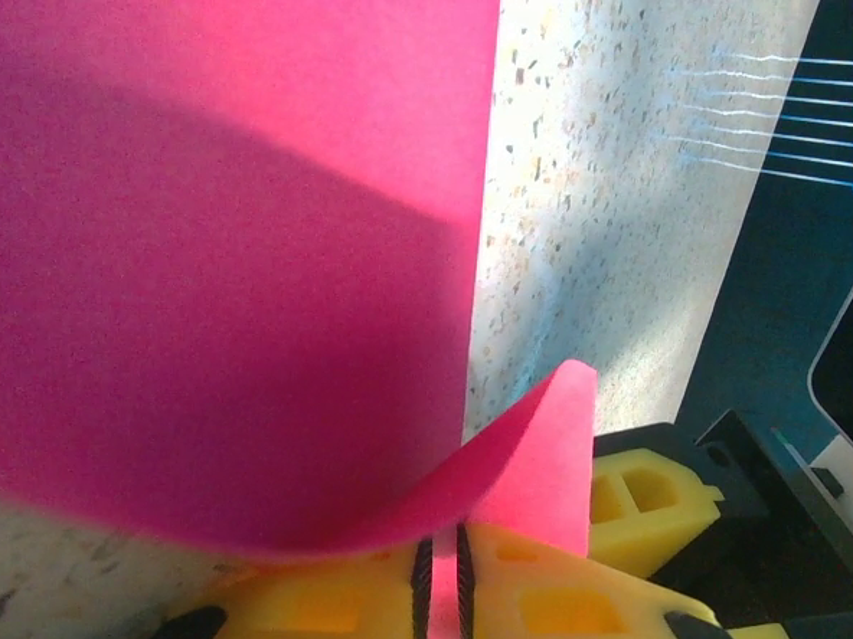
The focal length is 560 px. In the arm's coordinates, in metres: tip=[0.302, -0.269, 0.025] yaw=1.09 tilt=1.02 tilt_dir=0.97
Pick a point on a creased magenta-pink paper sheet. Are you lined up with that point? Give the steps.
Creased magenta-pink paper sheet: pixel (229, 190)
Spot straight below the gripper: (384, 518)
Error right in the image ≈ -0.017 m
Error up in the image ≈ 0.062 m
Image right, in the arm's axes = (cos(yaw), sin(yaw)) = (cos(1.09), sin(1.09)) = (0.462, 0.887)
Image up, in the arm's axes = (-sin(yaw), cos(yaw)) = (-0.887, 0.462)
Move = error right · image right + error up · image up = -0.017 · (0.462, 0.887) + 0.062 · (-0.887, 0.462) = (-0.063, 0.014) m
New position = tip + move = (0.302, -0.269) + (-0.063, 0.014) = (0.239, -0.255) m
Distance to move = √((-0.063)² + 0.014²) = 0.065 m
Lined up (within 0.02 m)? 0.065 ≥ 0.02, so no
